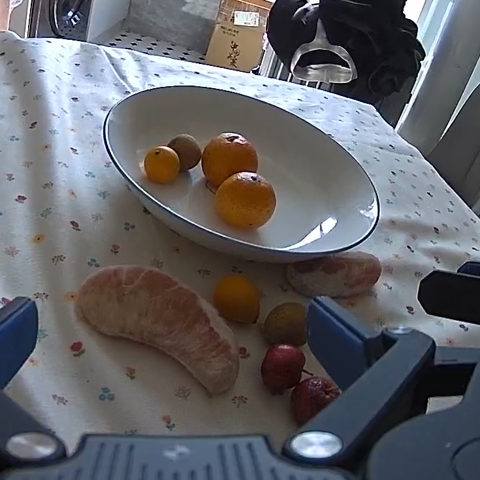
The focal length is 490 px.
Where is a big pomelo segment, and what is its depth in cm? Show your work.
Pixel: (160, 321)
Edges: (87, 278), (239, 362)
Size in the image = √((239 − 87)² + (362 − 278)²) = 174 px
Physical size ≈ 8.9 cm
Distance from the camera = focal length × physical size ÷ size in the image = 490 × 8.9 ÷ 174 = 25.1 cm
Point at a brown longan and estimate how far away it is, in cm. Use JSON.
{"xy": [185, 151], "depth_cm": 35.1}
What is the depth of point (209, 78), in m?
0.55
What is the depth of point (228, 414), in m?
0.21
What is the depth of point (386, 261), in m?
0.34
